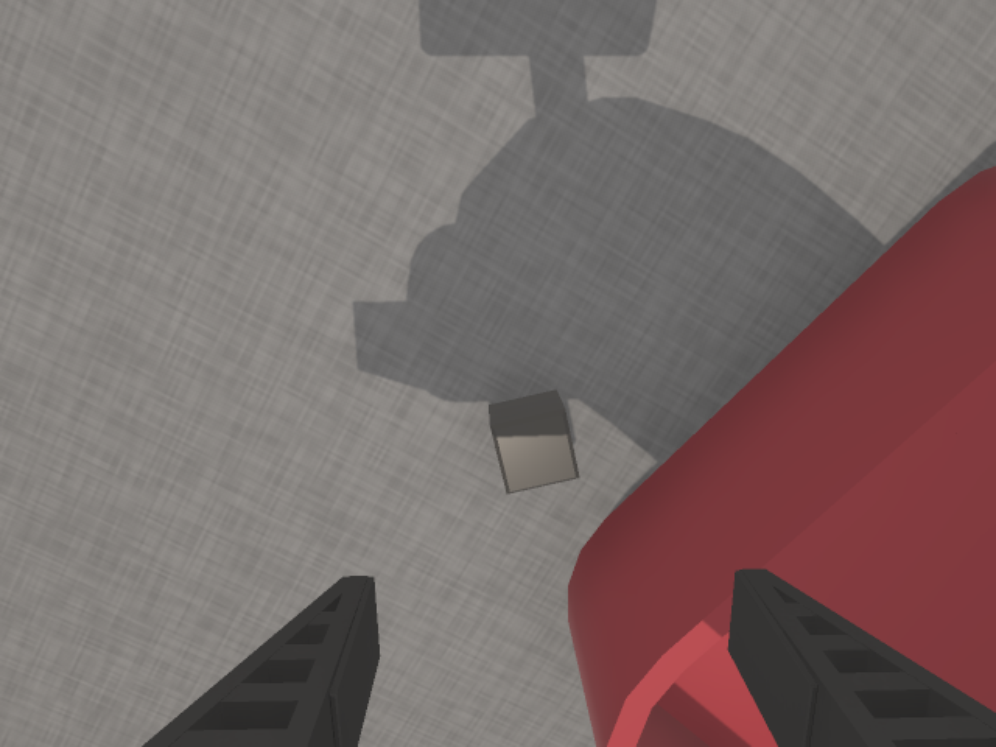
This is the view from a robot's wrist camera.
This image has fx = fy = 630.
TCP vertical move in camera frame for the point at [627, 640] - Down
TCP vertical move in camera frame for the point at [537, 262] - Up
TCP vertical move in camera frame for the point at [55, 234] - Up
the point at [55, 234] lateral side vs the fingertips - Left
lens-to-point at [55, 234] distance - 8.0 inches
the point at [627, 640] side-to-side offset from the fingertips - Right: 1.1 inches
the block at pixel [533, 441] fingertip range - 3.4 inches
the point at [537, 262] axial distance ahead of gripper - 4.4 inches
